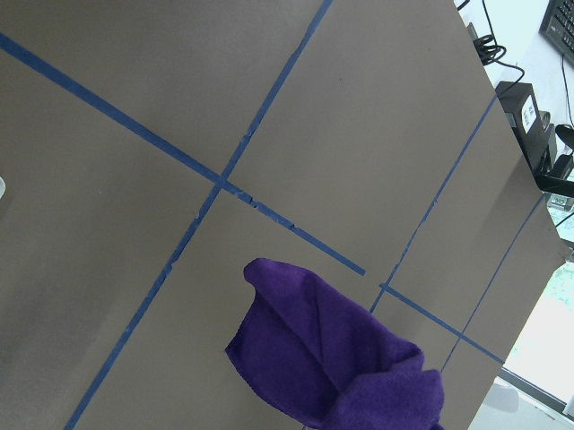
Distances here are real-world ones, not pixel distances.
<question>Please determine how far apart point column 195, row 244 and point column 502, row 268 are. Roughly is fine.</question>
<answer>Estimated: 863 mm.</answer>
<question>What's the spatial distance between point column 99, row 39 and point column 218, row 328? Roughly is fine.</question>
<answer>Around 340 mm.</answer>
<question>Between point column 508, row 286 and point column 431, row 26, what's the distance? Roughly is fine.</question>
<answer>It comes to 773 mm.</answer>
<question>Which is further off, point column 526, row 104 or point column 99, row 39?</question>
<answer>Point column 526, row 104 lies farther out.</answer>
